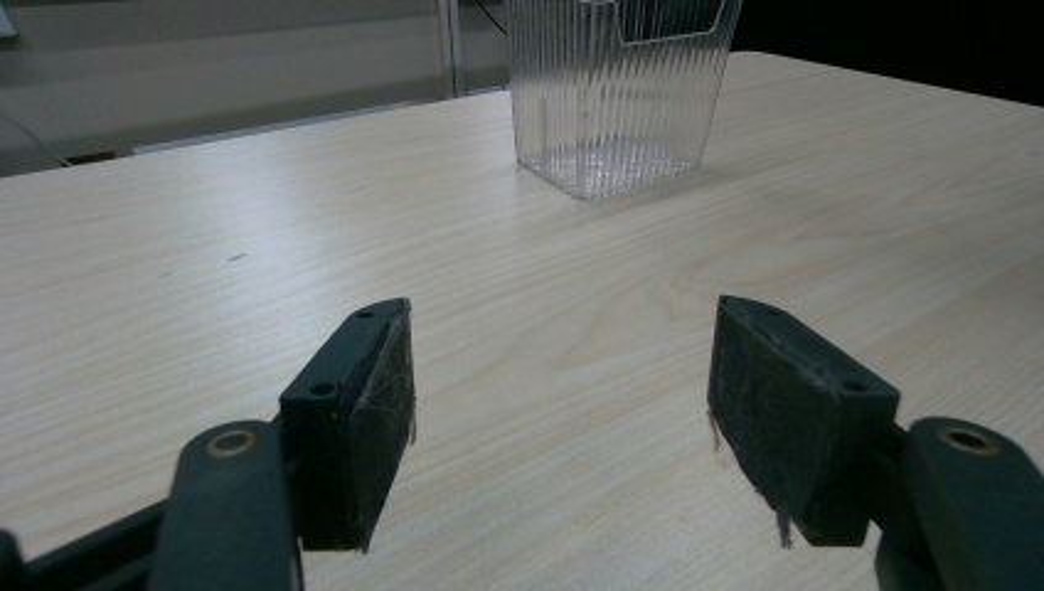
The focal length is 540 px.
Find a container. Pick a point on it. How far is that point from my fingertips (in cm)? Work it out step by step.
Where the fingertips would meet: at (570, 325), depth ≈ 11.2 cm
Container: at (624, 94), depth ≈ 28.0 cm
Ahead = object depth - fingertip depth = 28.0 - 11.2 = 16.8 cm
Right of the fingertips ≈ 4.4 cm
Down from the fingertips ≈ -11.1 cm
Straight-line distance = √(ahead² + right² + down²) = √(16.8² + 4.4² + (-11.1)²) = 20.6 cm
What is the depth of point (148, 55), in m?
1.165
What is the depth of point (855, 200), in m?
0.312
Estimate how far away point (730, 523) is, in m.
0.146
